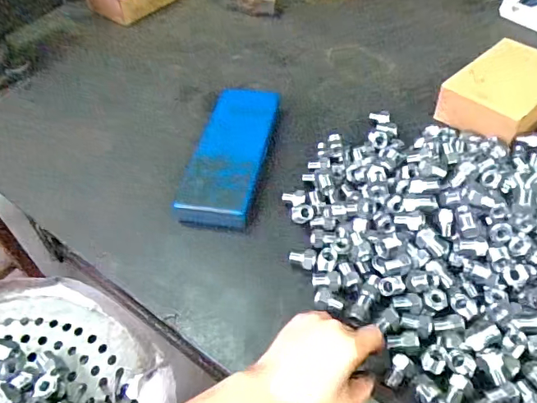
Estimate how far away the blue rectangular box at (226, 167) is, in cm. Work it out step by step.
Opposite edges: (247, 89), (207, 226)
Actual size ≈ 19.2 cm
Size in pixels = √((247 − 207)² + (226 − 89)²) = 143 px
Focal length ≈ 470 px
Distance = focal length × actual size / size in pixels = 470 × 19.2 / 143 = 63.1 cm
